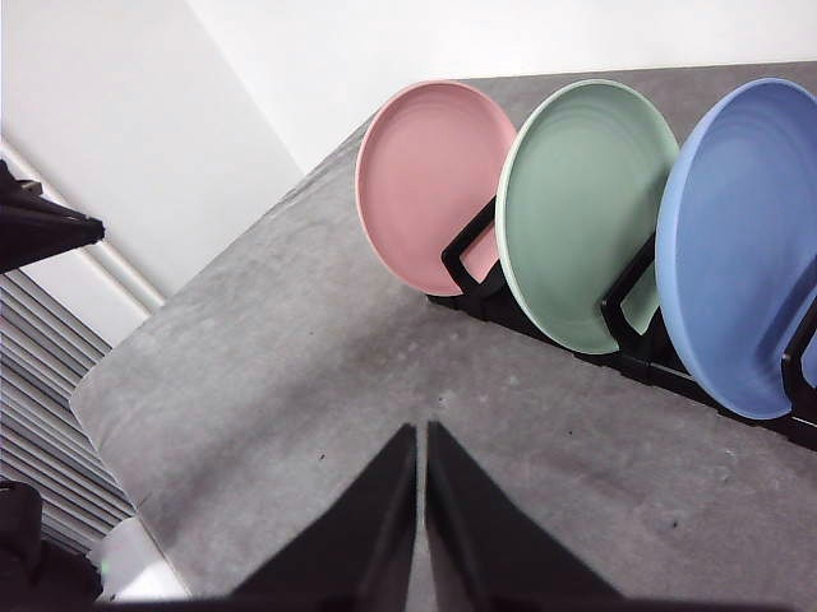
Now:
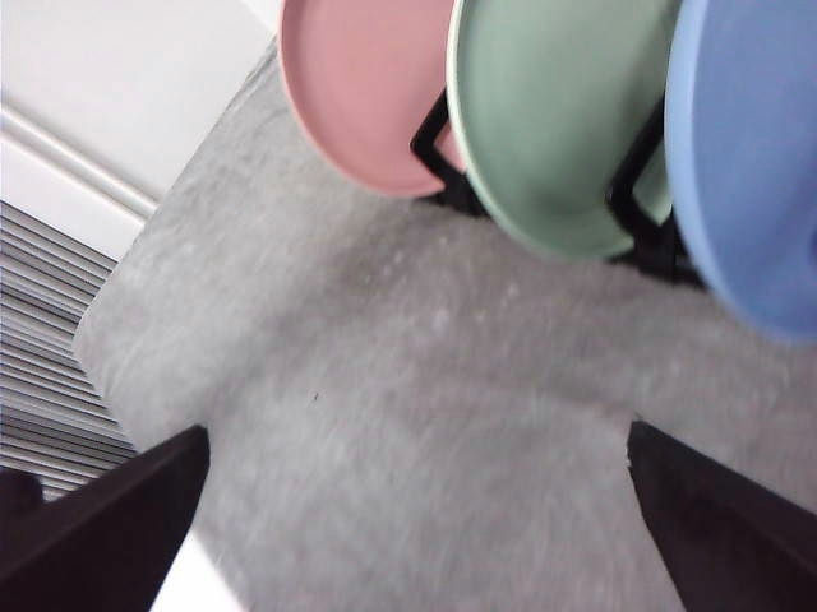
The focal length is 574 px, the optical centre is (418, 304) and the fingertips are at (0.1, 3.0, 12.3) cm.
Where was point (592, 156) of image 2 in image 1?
[591, 277]
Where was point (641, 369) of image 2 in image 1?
[619, 447]
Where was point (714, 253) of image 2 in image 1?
[692, 347]
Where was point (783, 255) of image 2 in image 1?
[735, 358]
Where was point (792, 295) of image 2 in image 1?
[742, 386]
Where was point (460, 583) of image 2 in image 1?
out of view
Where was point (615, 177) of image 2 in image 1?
[608, 294]
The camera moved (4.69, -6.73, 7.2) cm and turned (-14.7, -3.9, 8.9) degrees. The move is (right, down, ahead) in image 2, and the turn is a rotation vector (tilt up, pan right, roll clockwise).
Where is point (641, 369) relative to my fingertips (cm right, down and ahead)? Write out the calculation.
In image 1: (619, 447)
Lens distortion: small
With the camera's turn undone = (619, 447) rotated by (14.7, 3.9, -8.9) degrees = (667, 264)
Shift in y = 264 − 369 = -105 px
Pixels from centre = 264 − 304 = -40 px
Depth = (focal length × move down − pixels from centre × move ahead) ÷ shift = (574 × (-6.73) − (-40) × 7.2) ÷ (-105) = (-3863.02 − (-288)) ÷ (-105) = -3575.02 ÷ (-105) = 34.0 cm
Right of the camera = (x − centre x) × depth ÷ focal length = (641 − 418) × 34.0 ÷ 574 = 13.2 cm
Down from the camera = (y − centre y) × depth ÷ focal length = (369 − 304) × 34.0 ÷ 574 = 3.9 cm
From the fingertips = (right, down, depth) − fingertips = (13.2, 3.9, 34.0) − (0.1, 3.0, 12.3) = (13.1, 0.9, 21.7) cm
Between the fingers? no
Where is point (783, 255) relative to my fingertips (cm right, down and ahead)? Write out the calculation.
In image 1: (735, 358)
Lens distortion: small
With the camera's turn undone = (735, 358) rotated by (14.7, 3.9, -8.9) degrees = (788, 153)
Shift in y = 153 − 255 = -102 px
Pixels from centre = 153 − 304 = -151 px
Depth = (focal length × move down − pixels from centre × move ahead) ÷ shift = (574 × (-6.73) − (-151) × 7.2) ÷ (-102) = (-3863.02 − (-1087.2)) ÷ (-102) = -2775.82 ÷ (-102) = 27.2 cm
Right of the camera ≈ 17.1 cm
Down from the camera ≈ -2.3 cm
From the fingertips = (right, down, depth) − fingertips = (17.1, -2.3, 27.2) − (0.1, 3.0, 12.3) = (17.0, -5.3, 14.9) cm
Between the fingers? no
